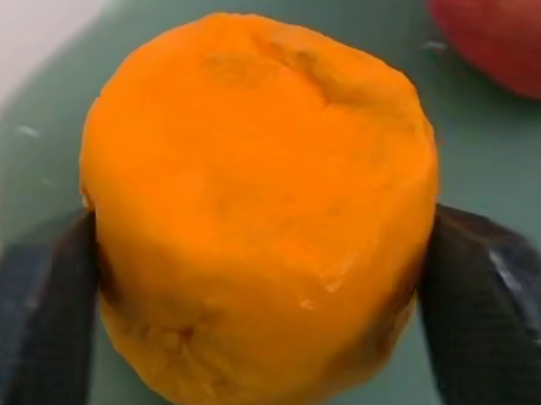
Operator: Find the real distance, not the image one, between the surface at 468,40 and the surface at 373,160. Give it in m. No need to be exact.
Robot: Around 0.08m.
Operator: For this image, determine the depth of the surface at 395,181. Give it in m. No need to be exact.
Robot: Depth: 0.09m.
Operator: camera to the surface at 468,40 distance pls
Give it in m. No need to be exact.
Robot: That's 0.15m.
Operator: Give me the direct distance from the surface at 327,241 to the surface at 291,364. Give it in m. No need to be exact.
Robot: Somewhere around 0.02m.
Operator: Would the surface at 522,20 be farther from the viewpoint than the surface at 373,160? Answer yes or no.
Robot: Yes
Operator: So how far away from us is the surface at 327,241 in this picture, in m? No need to be exact.
Robot: Around 0.08m.
Operator: How far is the surface at 354,304 from me, looking through this camera, in m? No need to be exact.
Robot: It's 0.08m away.
Operator: Please determine how far apart the surface at 395,181 and the surface at 522,20 are. Give it in m. No need to be exact.
Robot: ~0.07m
